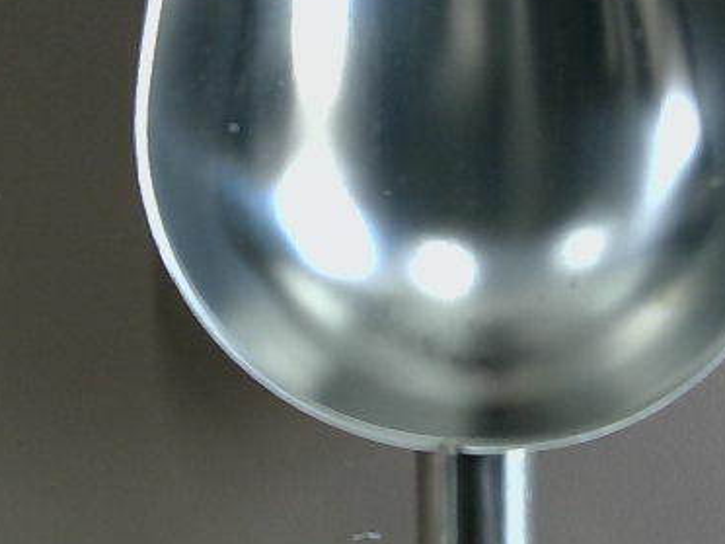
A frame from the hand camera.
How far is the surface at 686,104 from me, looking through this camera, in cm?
13.2 cm
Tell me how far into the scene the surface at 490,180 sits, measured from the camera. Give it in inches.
5.4 in
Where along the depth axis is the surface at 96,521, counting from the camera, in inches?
7.3 in
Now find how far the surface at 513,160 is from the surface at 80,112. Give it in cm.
8.6 cm
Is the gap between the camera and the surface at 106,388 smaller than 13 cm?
nope
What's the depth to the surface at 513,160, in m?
0.136 m
